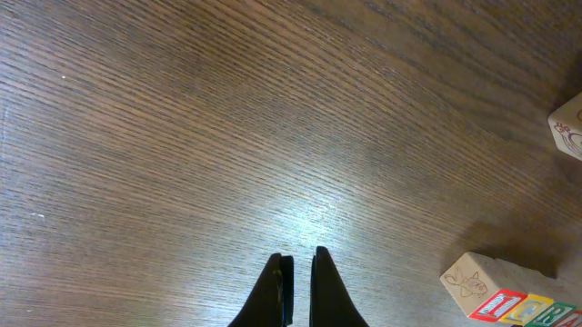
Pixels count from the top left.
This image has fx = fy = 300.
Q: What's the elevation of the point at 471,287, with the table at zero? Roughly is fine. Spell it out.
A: two centimetres
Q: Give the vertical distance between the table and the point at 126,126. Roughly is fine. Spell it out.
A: zero centimetres
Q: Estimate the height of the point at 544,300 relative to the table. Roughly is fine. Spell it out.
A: three centimetres
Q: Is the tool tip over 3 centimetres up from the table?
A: yes
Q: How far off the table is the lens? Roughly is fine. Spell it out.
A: twelve centimetres
